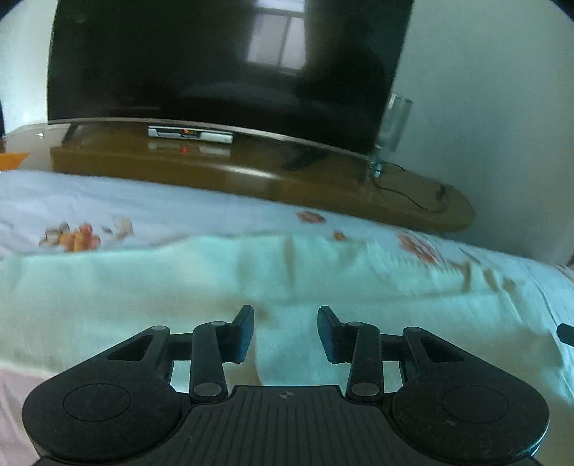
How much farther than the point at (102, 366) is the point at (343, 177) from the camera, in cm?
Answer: 63.9 cm
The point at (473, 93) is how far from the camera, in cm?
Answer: 72.9 cm
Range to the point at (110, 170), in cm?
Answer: 63.8 cm
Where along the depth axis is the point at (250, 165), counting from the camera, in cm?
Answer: 65.6 cm
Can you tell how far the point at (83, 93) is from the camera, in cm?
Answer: 58.8 cm
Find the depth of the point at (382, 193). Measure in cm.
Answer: 68.9 cm
